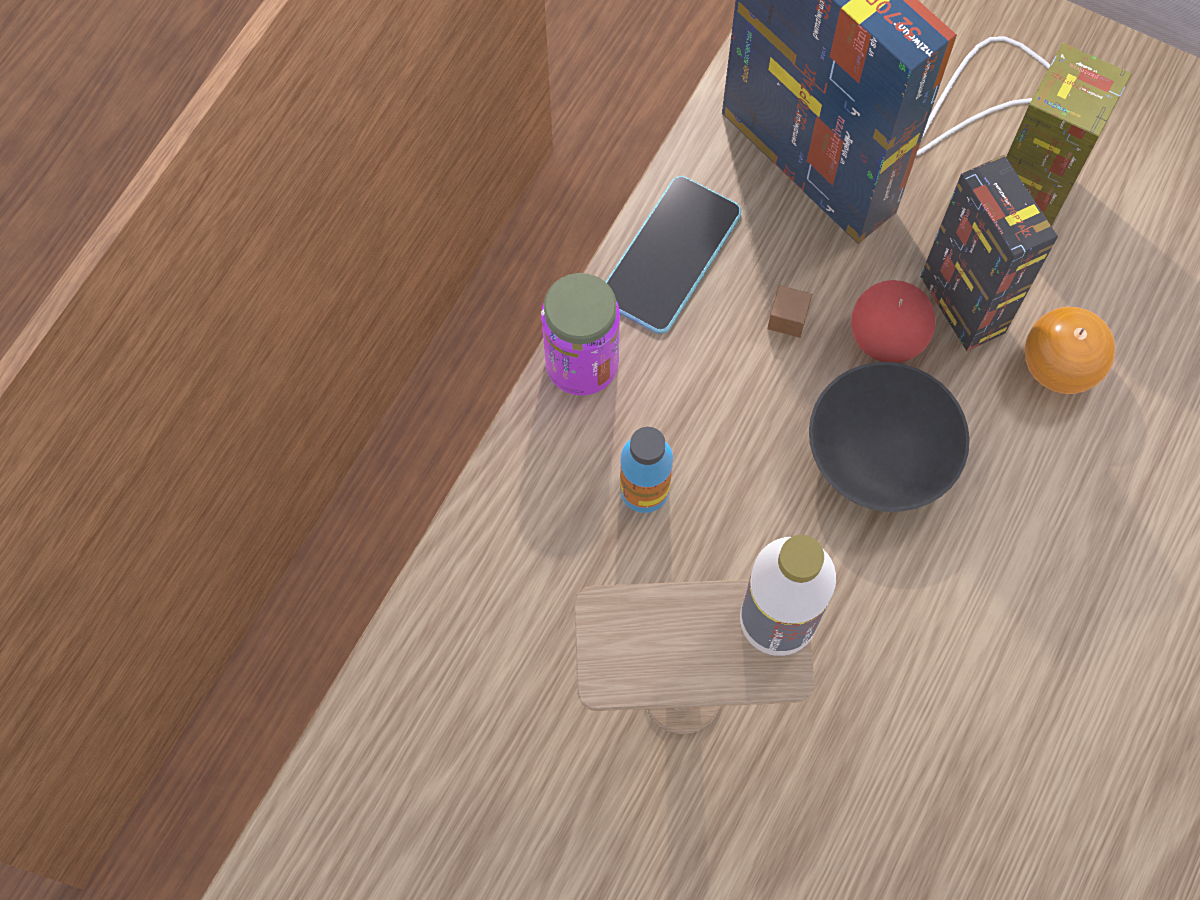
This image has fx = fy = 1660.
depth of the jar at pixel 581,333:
1.43 meters.
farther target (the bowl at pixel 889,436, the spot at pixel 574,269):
The spot at pixel 574,269.
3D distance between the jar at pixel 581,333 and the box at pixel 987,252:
0.35 meters.
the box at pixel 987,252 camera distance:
1.42 meters.
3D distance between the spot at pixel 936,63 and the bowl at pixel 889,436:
0.35 meters.
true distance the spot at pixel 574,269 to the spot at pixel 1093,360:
1.14 meters.
